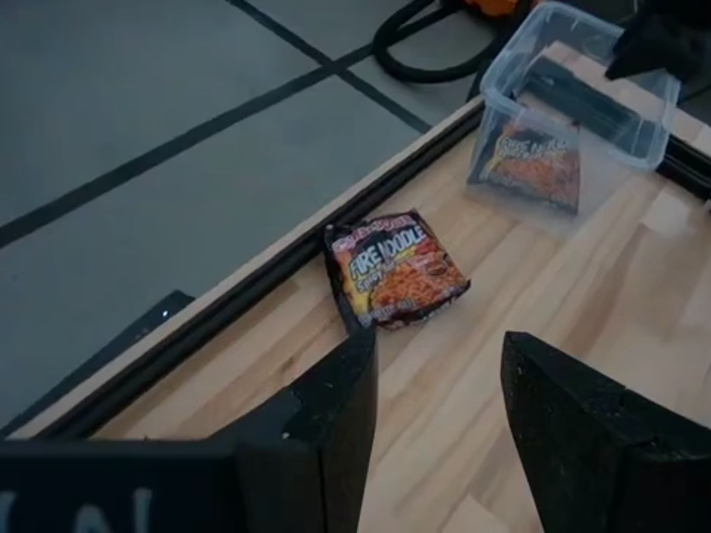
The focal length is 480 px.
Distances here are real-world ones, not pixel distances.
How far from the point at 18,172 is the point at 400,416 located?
1.667m

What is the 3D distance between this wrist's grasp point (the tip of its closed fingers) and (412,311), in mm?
341

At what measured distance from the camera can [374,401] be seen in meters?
0.099

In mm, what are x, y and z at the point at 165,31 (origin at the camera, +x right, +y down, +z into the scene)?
(-800, -997, 2119)

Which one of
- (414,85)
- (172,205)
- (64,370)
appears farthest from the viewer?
(414,85)

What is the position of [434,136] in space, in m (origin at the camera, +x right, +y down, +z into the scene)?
(0.102, -0.166, 0.608)

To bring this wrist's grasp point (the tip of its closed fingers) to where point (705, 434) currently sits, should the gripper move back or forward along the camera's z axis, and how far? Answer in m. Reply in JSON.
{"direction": "back", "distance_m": 0.050}

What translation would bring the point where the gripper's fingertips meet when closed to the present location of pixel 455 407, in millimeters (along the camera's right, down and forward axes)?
(69, 106, 313)

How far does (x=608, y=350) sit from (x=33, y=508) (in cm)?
52.2

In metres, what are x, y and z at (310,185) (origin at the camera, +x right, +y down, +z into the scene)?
(-0.152, -0.280, 1.695)

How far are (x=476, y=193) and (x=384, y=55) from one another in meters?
1.799

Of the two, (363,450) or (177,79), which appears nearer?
(363,450)

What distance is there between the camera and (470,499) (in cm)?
37.9

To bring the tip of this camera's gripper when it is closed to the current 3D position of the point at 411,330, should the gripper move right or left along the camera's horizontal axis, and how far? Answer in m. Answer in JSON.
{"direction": "right", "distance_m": 0.033}

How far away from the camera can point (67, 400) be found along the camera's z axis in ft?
1.244

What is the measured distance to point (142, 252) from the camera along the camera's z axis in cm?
147.3

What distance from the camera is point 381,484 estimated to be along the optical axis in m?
0.380

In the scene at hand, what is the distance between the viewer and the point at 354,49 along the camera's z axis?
2216 millimetres

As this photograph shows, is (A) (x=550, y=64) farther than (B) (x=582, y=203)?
Yes

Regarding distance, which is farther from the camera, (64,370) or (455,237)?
(64,370)

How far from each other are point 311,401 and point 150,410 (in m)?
0.372

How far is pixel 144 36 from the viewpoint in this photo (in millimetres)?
2081

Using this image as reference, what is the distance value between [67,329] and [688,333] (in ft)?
4.545

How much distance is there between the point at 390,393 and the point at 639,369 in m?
0.261

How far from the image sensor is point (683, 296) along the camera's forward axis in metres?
0.521

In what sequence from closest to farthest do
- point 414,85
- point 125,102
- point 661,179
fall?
point 661,179
point 125,102
point 414,85

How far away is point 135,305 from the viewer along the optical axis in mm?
1371
